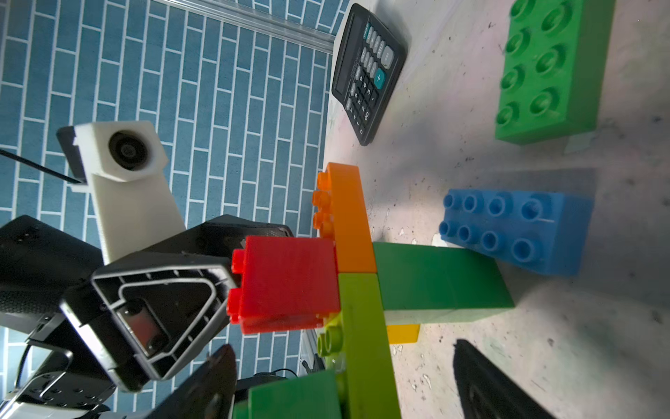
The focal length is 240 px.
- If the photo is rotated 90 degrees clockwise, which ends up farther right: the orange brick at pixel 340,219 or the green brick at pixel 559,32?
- the green brick
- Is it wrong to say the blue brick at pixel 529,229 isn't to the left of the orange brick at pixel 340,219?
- no
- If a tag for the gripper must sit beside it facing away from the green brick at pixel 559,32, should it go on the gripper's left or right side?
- left
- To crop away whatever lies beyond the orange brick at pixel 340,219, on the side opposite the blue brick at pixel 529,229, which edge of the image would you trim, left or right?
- left
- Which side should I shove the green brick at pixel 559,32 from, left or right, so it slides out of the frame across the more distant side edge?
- right
